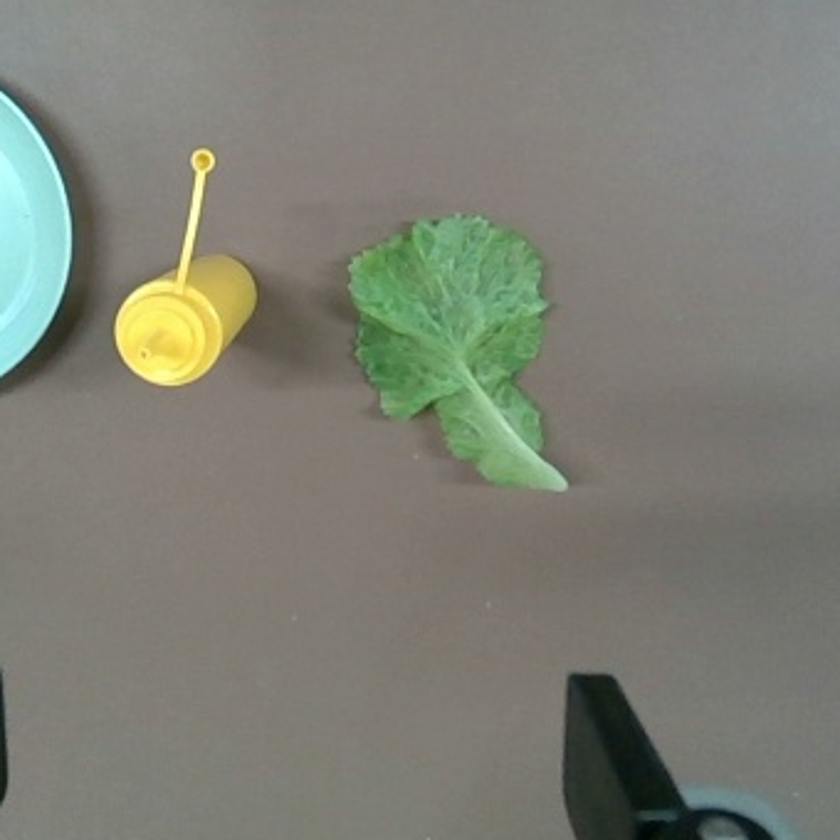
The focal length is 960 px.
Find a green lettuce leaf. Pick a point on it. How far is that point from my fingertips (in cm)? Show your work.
Where the fingertips would meet: at (294, 696), depth ≈ 16.4 cm
Green lettuce leaf: at (445, 295), depth ≈ 54.3 cm
Forward = object depth - fingertip depth = 54.3 - 16.4 = 37.9 cm
Right of the fingertips ≈ 6.1 cm
Down from the fingertips ≈ -9.0 cm
Distance = √(forward² + right² + down²) = √(37.9² + 6.1² + (-9.0)²) = 39.4 cm
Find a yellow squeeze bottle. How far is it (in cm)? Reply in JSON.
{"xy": [179, 319], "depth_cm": 41.0}
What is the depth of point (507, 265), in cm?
54.8
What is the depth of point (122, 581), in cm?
59.3
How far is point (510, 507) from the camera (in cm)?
58.2
